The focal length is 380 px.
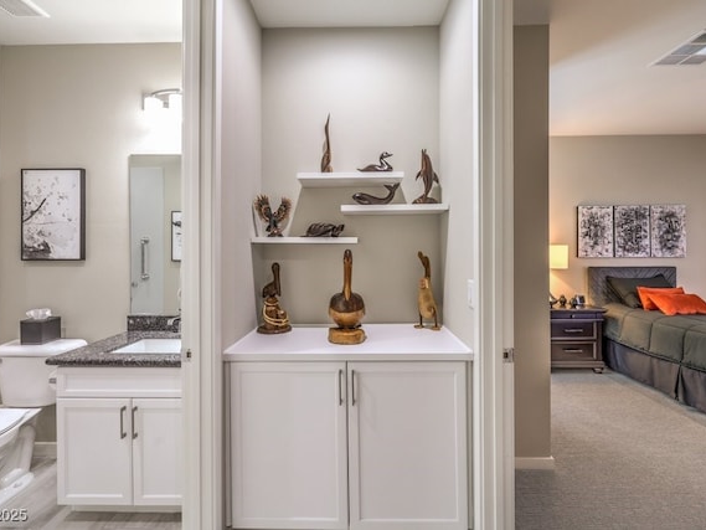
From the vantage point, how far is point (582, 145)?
194 inches

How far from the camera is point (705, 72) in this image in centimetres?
325

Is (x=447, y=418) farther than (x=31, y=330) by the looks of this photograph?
No

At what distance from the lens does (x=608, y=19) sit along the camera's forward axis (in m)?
2.45

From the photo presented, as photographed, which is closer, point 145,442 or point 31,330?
point 145,442

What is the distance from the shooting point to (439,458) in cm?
165

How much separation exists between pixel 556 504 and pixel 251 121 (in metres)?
2.70

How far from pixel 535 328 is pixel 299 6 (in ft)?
7.58

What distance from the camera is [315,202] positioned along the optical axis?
2340mm

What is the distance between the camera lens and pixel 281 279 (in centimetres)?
232

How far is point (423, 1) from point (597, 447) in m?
3.10

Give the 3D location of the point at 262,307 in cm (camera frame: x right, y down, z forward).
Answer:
(-54, 25, 227)

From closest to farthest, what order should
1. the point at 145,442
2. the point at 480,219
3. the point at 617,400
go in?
the point at 480,219
the point at 145,442
the point at 617,400

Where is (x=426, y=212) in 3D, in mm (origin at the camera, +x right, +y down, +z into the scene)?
(424, -302, 2222)

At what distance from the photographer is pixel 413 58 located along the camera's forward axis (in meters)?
2.31

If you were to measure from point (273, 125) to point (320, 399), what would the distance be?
1.60 m

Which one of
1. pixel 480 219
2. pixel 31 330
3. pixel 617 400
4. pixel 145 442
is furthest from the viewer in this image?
pixel 617 400

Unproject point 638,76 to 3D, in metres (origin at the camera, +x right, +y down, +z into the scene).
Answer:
(2.42, -1.60, 3.25)

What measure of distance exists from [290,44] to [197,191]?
1.30m

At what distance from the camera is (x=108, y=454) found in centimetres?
188

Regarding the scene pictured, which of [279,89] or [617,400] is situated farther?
[617,400]

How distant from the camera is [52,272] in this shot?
8.10ft

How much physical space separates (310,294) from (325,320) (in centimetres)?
18
